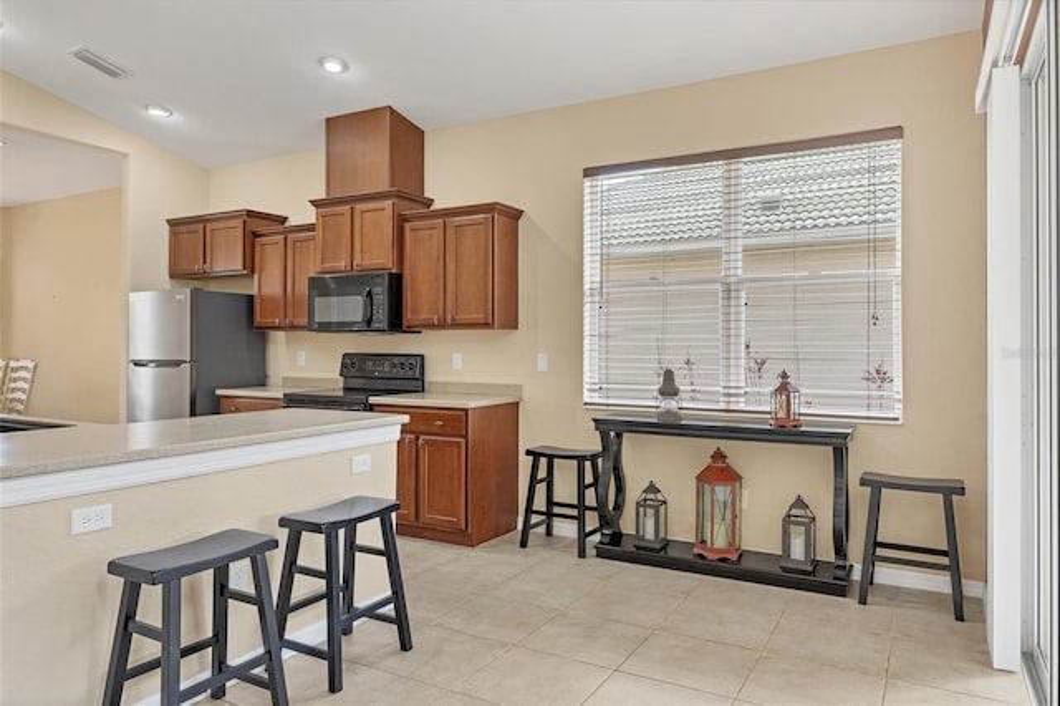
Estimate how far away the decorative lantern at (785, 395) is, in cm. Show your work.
Edge pixels: (785, 369), (785, 428)
True size ~ 31.1 cm
Apparent size = 428 - 369 = 59 px
Focal length ~ 710 px
Distance from the camera = focal length * true size / apparent size = 710 * 31.1 / 59 = 374.3 cm
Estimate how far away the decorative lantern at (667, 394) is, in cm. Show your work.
Edge pixels: (668, 367), (669, 422)
True size ~ 32.6 cm
Apparent size = sqrt((669 - 668)**2 + (422 - 367)**2) = 55 px
Distance from the camera = focal length * true size / apparent size = 710 * 32.6 / 55 = 420.8 cm
